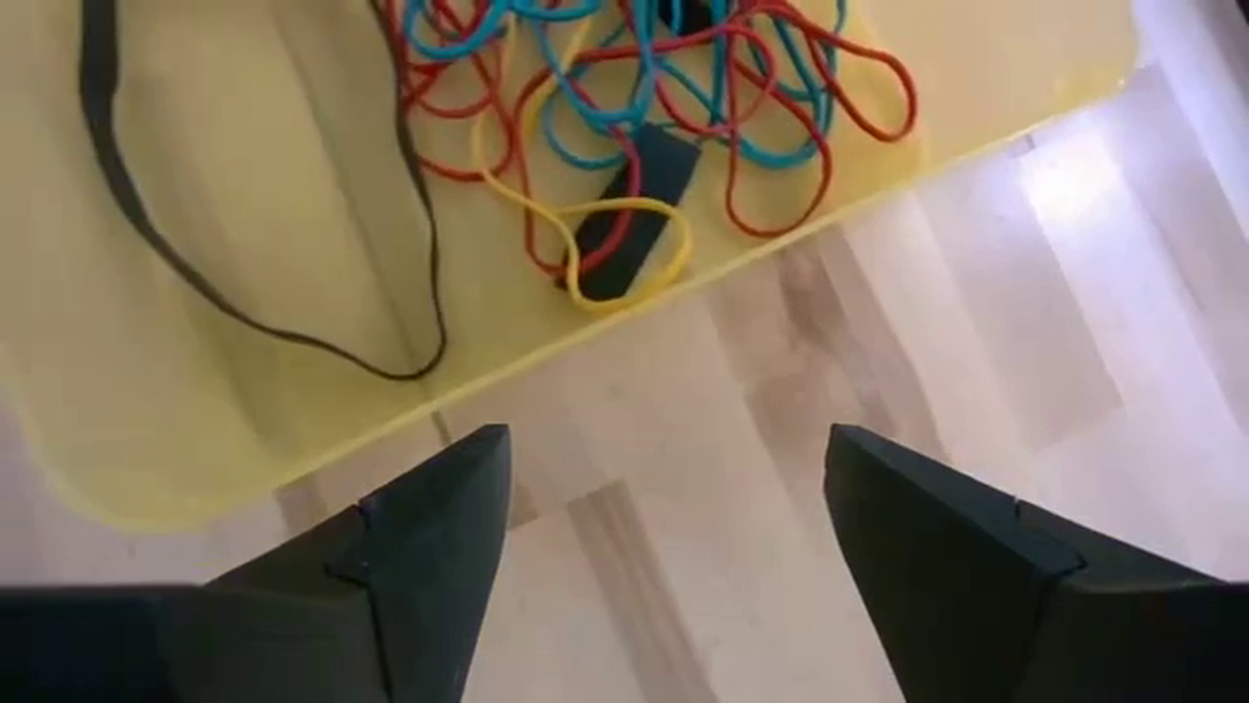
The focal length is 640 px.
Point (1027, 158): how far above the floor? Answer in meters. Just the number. 0.000
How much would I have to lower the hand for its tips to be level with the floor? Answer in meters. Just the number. 0.077
